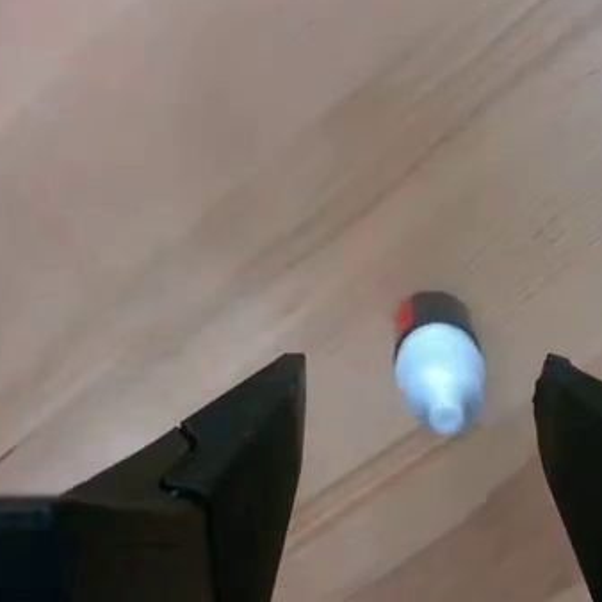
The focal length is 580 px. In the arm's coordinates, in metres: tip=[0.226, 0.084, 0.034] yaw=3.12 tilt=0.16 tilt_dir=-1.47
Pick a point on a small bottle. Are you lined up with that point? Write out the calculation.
Small bottle: at (440, 369)
Spot straight below the gripper: (430, 387)
Gap right in the picture ≈ 0.002 m
Gap up in the picture ≈ 0.003 m
Picture right, in the arm's axes = (cos(yaw), sin(yaw)) = (cos(3.12), sin(3.12)) = (-1.000, 0.022)
Picture up, in the arm's axes = (-sin(yaw), cos(yaw)) = (-0.022, -1.000)
Move = gap right * picture right + gap up * picture up = 0.002 * (-1.000, 0.022) + 0.003 * (-0.022, -1.000) = (-0.002, -0.003) m
Target = tip + move = (0.226, 0.084) + (-0.002, -0.003) = (0.224, 0.081) m
Length of the move = sqrt((-0.002)^2 + (-0.003)^2) = 0.004 m
Lined up (within 0.02 m)? 0.004 < 0.02, so yes
